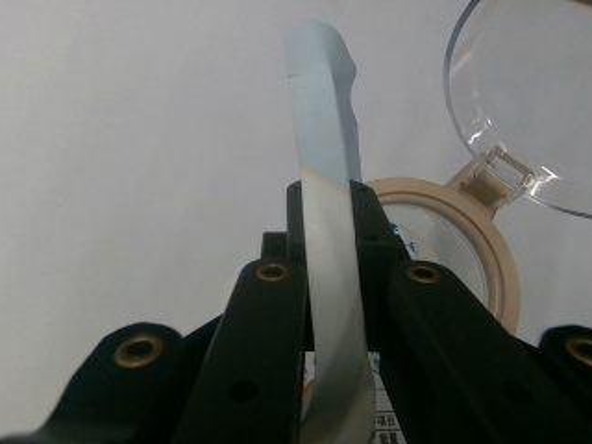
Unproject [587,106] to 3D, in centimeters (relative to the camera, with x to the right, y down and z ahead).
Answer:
(19.4, -7.7, 26.3)

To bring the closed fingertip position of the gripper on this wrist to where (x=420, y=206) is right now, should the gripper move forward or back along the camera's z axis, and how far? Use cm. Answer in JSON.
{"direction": "forward", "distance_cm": 4.3}

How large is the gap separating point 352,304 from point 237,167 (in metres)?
0.18

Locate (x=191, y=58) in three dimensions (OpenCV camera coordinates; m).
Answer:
(-0.071, -0.111, 0.271)

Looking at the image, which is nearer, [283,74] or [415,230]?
[415,230]

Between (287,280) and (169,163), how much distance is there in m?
0.20

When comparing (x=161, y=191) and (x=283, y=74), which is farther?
(x=283, y=74)

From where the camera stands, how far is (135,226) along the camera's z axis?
0.791 feet

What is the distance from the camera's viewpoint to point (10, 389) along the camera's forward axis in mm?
218

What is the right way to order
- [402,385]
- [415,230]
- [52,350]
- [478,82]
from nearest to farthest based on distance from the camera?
[402,385], [478,82], [415,230], [52,350]

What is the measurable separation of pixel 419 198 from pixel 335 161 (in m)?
0.07

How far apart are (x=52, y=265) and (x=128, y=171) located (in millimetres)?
71

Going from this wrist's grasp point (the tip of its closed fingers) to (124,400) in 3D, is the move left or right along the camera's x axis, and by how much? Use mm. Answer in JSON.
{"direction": "left", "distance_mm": 28}

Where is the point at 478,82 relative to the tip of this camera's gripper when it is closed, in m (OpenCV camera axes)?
(0.048, -0.036, 0.009)

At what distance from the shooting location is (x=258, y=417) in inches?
1.92

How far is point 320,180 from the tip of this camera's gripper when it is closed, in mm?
18

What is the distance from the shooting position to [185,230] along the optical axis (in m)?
0.24

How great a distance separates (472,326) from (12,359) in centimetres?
25.1

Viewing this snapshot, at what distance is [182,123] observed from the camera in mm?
259

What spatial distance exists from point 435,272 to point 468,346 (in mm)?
21

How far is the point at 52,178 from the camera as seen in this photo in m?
0.25

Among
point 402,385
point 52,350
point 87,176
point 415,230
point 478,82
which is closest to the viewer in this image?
point 402,385

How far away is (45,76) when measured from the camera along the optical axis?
0.27 metres

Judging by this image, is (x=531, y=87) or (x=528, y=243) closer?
(x=528, y=243)

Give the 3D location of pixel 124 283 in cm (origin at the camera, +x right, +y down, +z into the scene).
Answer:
(-9.9, 3.6, 23.3)

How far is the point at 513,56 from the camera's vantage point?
271 millimetres

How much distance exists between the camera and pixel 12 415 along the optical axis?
215 mm
